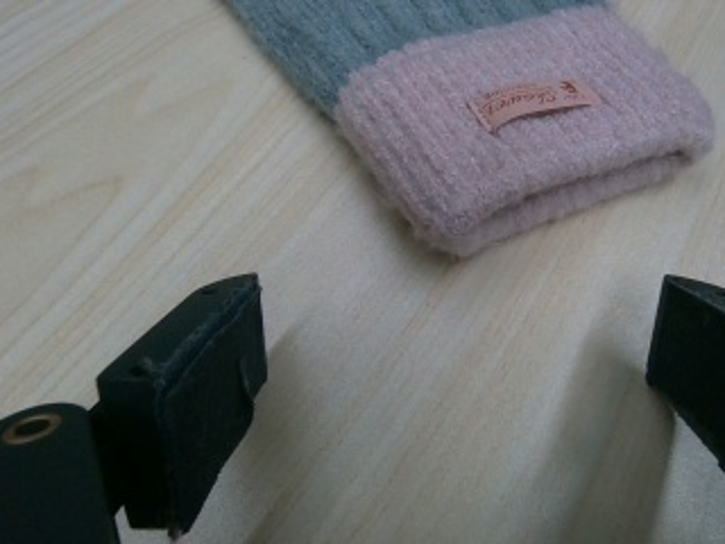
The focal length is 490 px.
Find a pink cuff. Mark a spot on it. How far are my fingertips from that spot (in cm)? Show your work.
Where the fingertips would meet: at (456, 304), depth ≈ 11.4 cm
Pink cuff: at (476, 182), depth ≈ 10.2 cm
Forward = object depth - fingertip depth = 10.2 - 11.4 = -1.2 cm
Right of the fingertips ≈ 0.3 cm
Down from the fingertips ≈ -2.6 cm
Distance = sqrt(forward^2 + right^2 + down^2) = sqrt((-1.2)^2 + 0.3^2 + (-2.6)^2) = 2.9 cm
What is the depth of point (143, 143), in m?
0.132
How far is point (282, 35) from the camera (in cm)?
14.6
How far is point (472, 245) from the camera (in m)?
0.110
